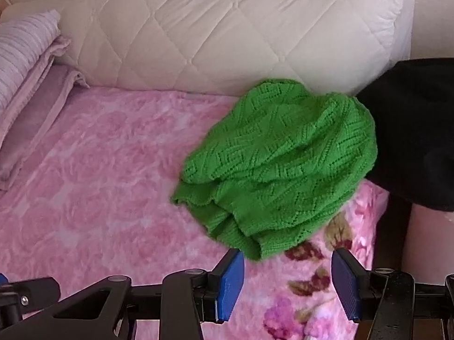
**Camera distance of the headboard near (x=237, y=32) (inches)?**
about 27.3 inches

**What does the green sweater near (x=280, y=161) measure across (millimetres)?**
about 339 millimetres

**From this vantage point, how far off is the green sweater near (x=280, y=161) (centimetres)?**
about 58.7 centimetres

